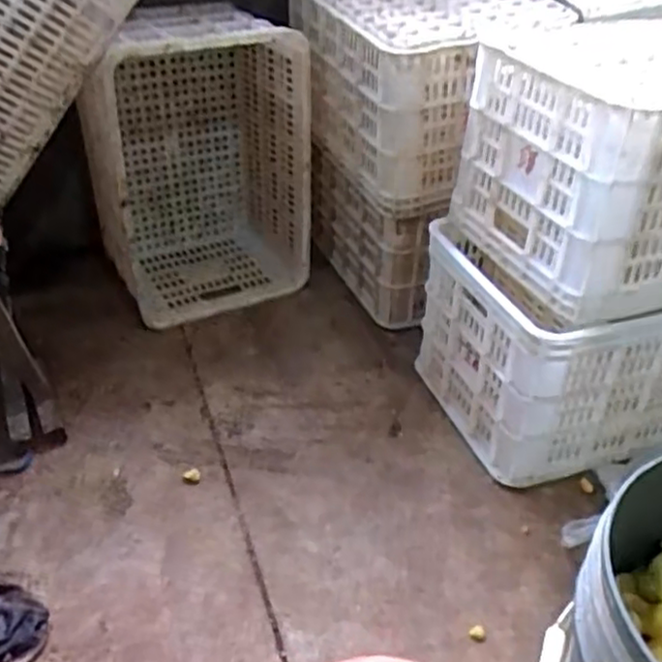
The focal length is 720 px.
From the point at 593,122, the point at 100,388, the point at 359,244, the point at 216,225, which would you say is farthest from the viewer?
the point at 216,225

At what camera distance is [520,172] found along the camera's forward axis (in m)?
0.971

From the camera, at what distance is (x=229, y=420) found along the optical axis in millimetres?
1187

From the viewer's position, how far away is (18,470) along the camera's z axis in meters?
1.111

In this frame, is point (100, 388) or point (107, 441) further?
point (100, 388)

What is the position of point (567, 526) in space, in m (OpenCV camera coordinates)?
(0.334, 0.275, 0.999)

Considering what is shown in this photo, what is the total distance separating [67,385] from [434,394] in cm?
66.3

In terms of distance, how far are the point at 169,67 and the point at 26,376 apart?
0.692m

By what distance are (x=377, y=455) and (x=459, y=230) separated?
0.378 meters

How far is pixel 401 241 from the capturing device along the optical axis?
4.258 ft

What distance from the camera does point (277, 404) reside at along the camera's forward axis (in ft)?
4.016

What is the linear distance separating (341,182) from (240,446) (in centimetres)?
59.8

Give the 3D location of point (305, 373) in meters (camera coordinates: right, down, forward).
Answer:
(-0.046, 0.075, 1.279)

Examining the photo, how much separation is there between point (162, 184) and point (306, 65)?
434mm

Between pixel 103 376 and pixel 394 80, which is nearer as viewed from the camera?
pixel 394 80

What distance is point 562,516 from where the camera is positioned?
3.439ft

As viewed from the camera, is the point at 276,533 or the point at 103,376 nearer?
the point at 276,533

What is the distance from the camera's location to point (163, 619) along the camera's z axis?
2.915 feet

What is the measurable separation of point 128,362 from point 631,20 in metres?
1.027

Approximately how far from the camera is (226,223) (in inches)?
65.68

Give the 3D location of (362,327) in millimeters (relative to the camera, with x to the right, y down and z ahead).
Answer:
(63, -7, 1422)

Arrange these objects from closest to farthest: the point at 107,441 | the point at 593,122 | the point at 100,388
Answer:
the point at 593,122
the point at 107,441
the point at 100,388

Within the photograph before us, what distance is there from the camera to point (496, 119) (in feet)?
3.342
